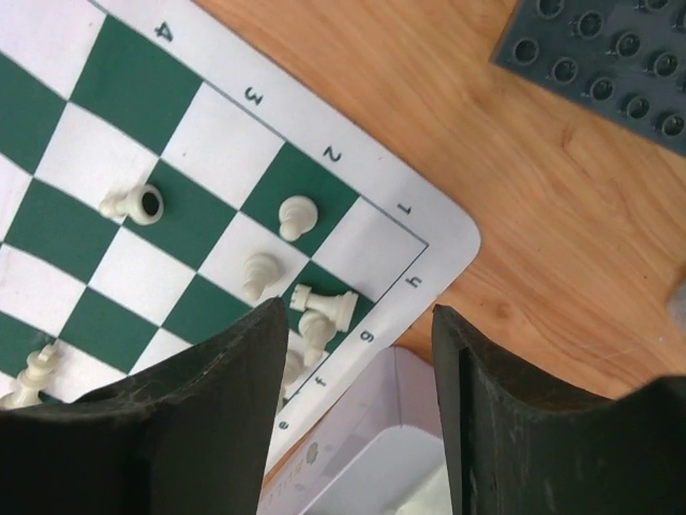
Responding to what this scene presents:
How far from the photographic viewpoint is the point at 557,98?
172 mm

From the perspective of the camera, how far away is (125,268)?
0.701 feet

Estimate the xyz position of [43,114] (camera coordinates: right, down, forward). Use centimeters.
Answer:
(-11.6, -5.6, 18.5)

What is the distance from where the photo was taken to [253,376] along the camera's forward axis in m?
0.108

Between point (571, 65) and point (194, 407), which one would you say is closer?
point (194, 407)

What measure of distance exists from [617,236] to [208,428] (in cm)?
18.8

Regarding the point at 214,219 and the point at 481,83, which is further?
the point at 214,219

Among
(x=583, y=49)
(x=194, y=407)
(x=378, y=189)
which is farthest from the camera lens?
(x=378, y=189)

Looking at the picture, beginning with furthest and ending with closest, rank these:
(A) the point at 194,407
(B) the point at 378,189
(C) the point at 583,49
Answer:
(B) the point at 378,189 > (C) the point at 583,49 > (A) the point at 194,407

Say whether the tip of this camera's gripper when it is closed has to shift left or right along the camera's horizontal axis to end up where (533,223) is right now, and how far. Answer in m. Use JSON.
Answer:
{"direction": "right", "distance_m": 0.078}

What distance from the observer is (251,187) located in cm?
19.4

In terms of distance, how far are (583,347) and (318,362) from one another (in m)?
0.132

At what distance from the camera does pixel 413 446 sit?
252 millimetres

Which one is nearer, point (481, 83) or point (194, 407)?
point (194, 407)

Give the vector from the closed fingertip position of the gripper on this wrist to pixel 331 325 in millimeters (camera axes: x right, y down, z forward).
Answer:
(-10, 14, 63)

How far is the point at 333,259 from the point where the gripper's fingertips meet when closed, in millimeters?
60

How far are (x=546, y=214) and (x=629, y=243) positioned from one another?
4.2cm

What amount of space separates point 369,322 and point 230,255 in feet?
0.231

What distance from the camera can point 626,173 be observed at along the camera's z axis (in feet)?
0.599

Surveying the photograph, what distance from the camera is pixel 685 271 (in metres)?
0.200

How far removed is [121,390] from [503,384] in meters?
0.068

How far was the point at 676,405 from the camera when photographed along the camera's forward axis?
0.101 feet

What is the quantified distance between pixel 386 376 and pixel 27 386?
0.171 m

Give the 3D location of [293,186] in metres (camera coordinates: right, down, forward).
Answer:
(-0.020, -0.030, 0.192)

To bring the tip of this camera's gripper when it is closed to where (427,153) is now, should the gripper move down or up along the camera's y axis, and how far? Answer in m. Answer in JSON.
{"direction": "up", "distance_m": 0.059}

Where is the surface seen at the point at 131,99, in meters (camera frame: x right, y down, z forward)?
(-0.081, -0.061, 0.181)

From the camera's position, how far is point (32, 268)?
0.216 m
